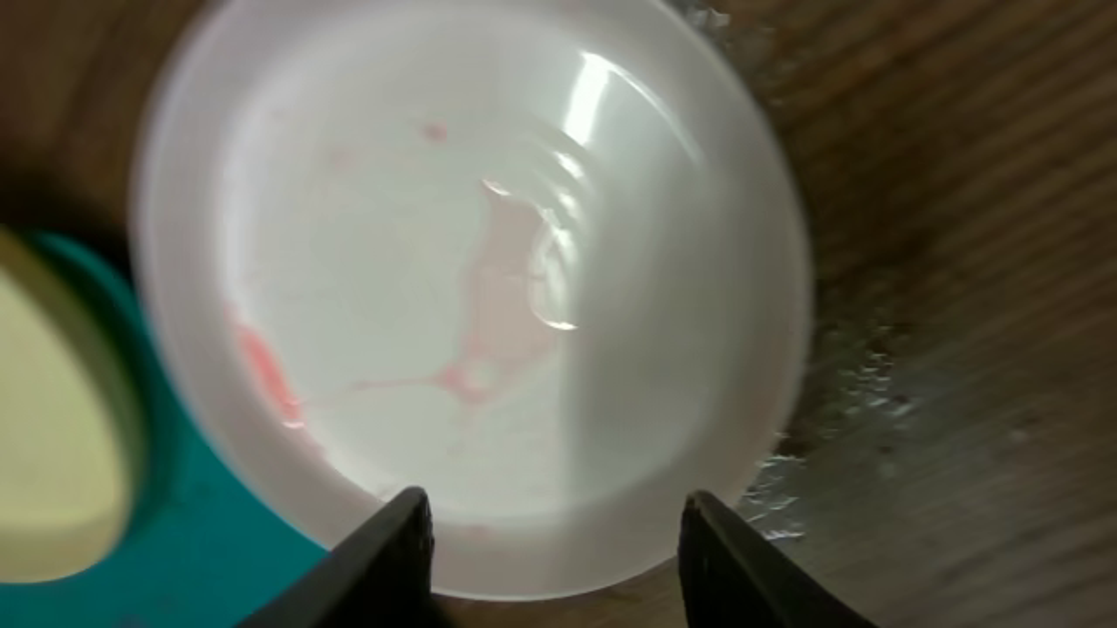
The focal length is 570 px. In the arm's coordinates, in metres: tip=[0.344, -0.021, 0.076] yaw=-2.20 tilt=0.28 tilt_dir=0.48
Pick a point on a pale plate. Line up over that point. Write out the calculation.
Pale plate: at (472, 229)
Going straight down, the gripper lands at: (616, 361)
Error right in the picture: about -0.043 m
Error up in the picture: about 0.035 m
Picture right, in the arm's axes = (cos(yaw), sin(yaw)) = (cos(-2.20), sin(-2.20)) = (-0.589, -0.808)
Picture up, in the arm's axes = (-sin(yaw), cos(yaw)) = (0.808, -0.589)
Move = error right * picture right + error up * picture up = -0.043 * (-0.589, -0.808) + 0.035 * (0.808, -0.589) = (0.054, 0.014) m
New position = tip + move = (0.344, -0.021) + (0.054, 0.014) = (0.398, -0.007) m
Length of the move = sqrt(0.054^2 + 0.014^2) = 0.056 m
Lined up to begin with (within 0.02 m)? 0.056 >= 0.02, so no
